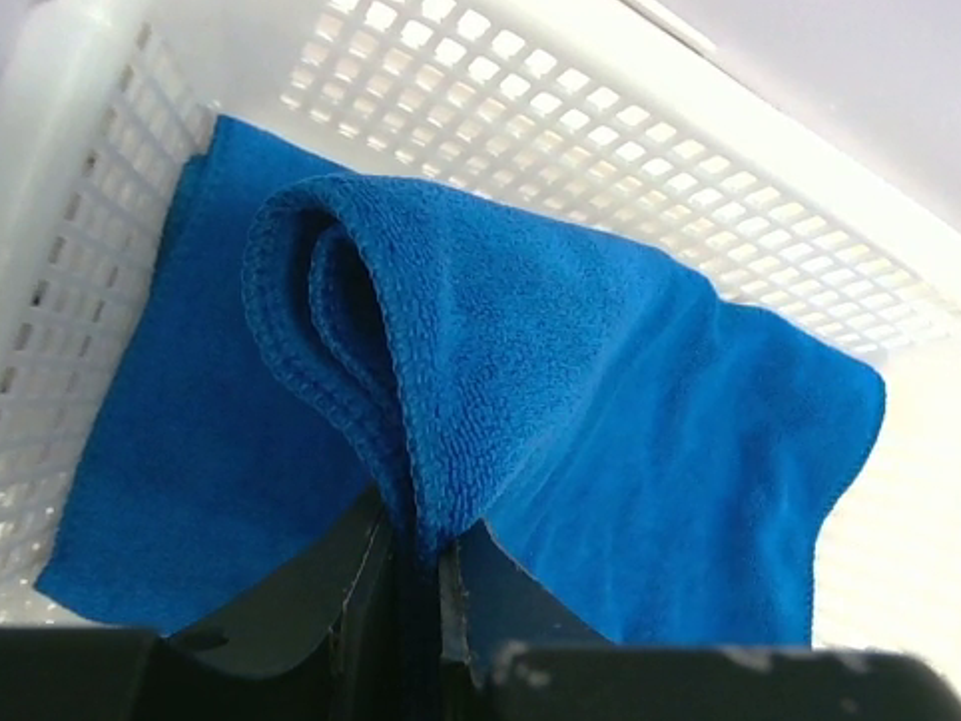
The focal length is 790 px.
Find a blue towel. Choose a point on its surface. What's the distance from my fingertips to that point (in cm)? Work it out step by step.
Where the fingertips would meet: at (422, 497), depth ≈ 14.9 cm
Blue towel: at (529, 373), depth ≈ 13.9 cm
Forward = object depth − fingertip depth = 13.9 − 14.9 = -1.0 cm
Right of the fingertips ≈ 1.9 cm
Down from the fingertips ≈ -2.3 cm
Straight-line distance = √(forward² + right² + down²) = √((-1.0)² + 1.9² + (-2.3)²) = 3.1 cm
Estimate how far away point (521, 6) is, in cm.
19.6
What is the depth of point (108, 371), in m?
0.23
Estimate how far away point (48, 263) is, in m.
0.17
